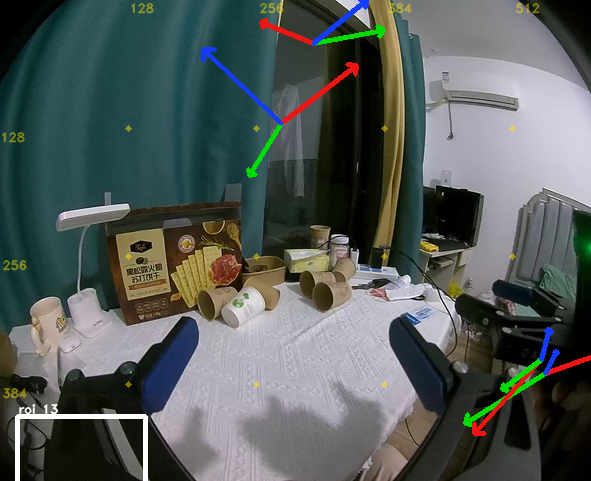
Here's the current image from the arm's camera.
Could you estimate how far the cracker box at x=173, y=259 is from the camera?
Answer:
463 millimetres
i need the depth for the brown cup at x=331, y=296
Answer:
558 millimetres
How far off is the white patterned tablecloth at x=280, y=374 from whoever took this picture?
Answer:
355 millimetres
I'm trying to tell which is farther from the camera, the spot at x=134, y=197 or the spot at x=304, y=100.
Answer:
the spot at x=304, y=100
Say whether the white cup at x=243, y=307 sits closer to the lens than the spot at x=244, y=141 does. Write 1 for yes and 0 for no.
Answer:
1
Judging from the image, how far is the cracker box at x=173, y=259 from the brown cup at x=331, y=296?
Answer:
390 millimetres
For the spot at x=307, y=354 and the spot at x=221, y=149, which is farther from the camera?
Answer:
the spot at x=221, y=149
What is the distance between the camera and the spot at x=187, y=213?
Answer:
462 millimetres
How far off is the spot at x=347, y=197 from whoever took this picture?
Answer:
1323 millimetres
